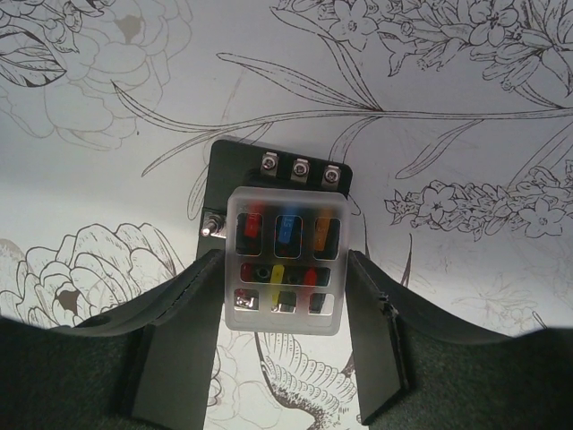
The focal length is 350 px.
Prompt: Is it more than 10 in from the camera to the spot at (378, 28)? (yes/no)
Response: No.

Prompt: Estimate the distance from the camera to the spot at (214, 373). I need it in inches. Number only.
Response: 8.1

Prompt: Less than 12 in between the lens and the spot at (253, 372)? (yes/no)
Response: Yes.

Prompt: What is the depth value of the spot at (251, 114) in inches? Number only.
Response: 6.8

Prompt: How far is the spot at (472, 202) from where the picture was taken in inches? Number only.
Response: 6.8

Prompt: How far off is the spot at (92, 54) from whoever took this picture in inches? Number only.
Response: 6.8

Prompt: Quick one: depth of the spot at (222, 176) in inches? Number only.
Response: 7.0

Prompt: If I drew a straight line from the spot at (472, 202) to the spot at (92, 54), how long would it be in inches? Number only.
Response: 8.0

